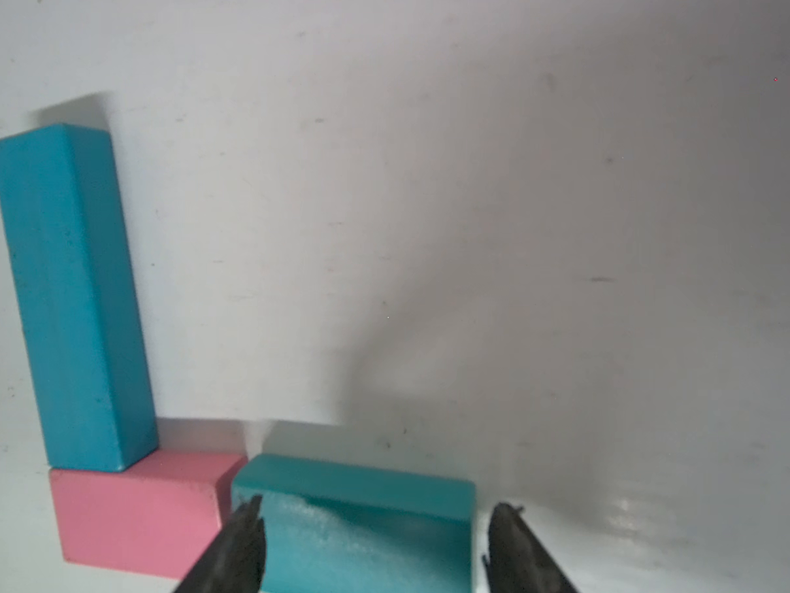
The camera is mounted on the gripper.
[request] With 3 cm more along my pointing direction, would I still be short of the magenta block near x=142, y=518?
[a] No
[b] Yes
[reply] [a]
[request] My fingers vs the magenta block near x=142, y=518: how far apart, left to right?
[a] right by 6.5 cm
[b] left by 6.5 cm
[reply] [b]
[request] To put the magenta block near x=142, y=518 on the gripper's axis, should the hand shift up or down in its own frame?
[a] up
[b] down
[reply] [b]
